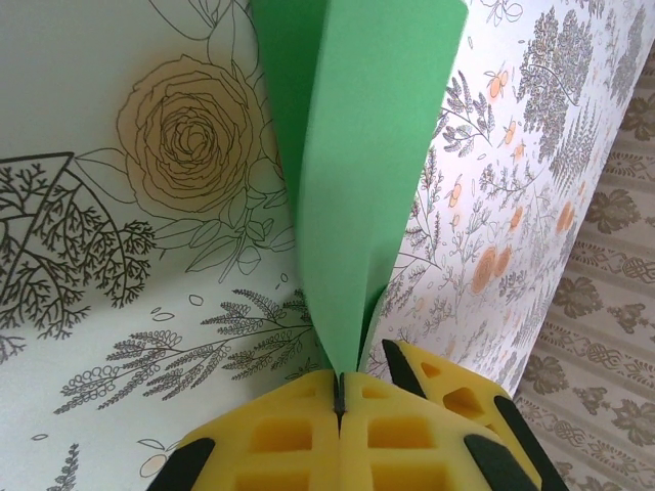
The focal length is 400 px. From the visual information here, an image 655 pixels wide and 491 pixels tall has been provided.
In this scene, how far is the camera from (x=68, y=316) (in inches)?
3.67

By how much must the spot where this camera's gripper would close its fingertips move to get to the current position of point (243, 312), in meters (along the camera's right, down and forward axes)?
(-0.031, -0.012, 0.041)

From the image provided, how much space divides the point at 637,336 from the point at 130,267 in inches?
27.57

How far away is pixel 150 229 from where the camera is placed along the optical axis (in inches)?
3.98

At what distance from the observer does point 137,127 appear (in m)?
0.091

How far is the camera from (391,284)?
20.5 centimetres

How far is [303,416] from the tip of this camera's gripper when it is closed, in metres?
0.024

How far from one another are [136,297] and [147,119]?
0.149 ft

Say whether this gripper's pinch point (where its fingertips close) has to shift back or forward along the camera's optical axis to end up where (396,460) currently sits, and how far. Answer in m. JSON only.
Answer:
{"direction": "back", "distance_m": 0.035}

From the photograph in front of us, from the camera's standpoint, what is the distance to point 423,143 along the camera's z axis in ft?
0.457

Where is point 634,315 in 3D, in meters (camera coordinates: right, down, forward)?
(0.445, 0.102, 0.579)

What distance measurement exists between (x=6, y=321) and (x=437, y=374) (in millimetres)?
118

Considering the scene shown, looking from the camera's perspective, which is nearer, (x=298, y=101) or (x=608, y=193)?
(x=298, y=101)

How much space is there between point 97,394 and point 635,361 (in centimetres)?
70.6

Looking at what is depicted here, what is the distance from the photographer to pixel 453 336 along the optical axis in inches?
12.12

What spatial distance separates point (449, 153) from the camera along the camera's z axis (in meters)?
0.204

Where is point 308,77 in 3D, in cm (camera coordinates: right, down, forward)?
(-0.6, -4.6, 10.8)

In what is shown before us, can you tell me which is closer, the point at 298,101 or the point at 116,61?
the point at 116,61

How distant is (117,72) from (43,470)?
0.100 meters

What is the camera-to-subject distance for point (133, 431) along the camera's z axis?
0.117m

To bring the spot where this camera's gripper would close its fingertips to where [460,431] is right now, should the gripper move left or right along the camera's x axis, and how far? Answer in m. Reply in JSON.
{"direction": "right", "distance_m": 0.019}

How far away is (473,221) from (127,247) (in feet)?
0.707

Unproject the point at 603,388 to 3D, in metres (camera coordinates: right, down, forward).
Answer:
(0.417, 0.218, 0.605)

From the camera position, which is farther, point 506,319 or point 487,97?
point 506,319

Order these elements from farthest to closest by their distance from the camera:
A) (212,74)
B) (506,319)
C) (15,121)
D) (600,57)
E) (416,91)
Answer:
(506,319) → (600,57) → (416,91) → (212,74) → (15,121)

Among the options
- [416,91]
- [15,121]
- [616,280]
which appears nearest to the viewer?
[15,121]

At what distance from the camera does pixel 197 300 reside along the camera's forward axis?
0.390 feet
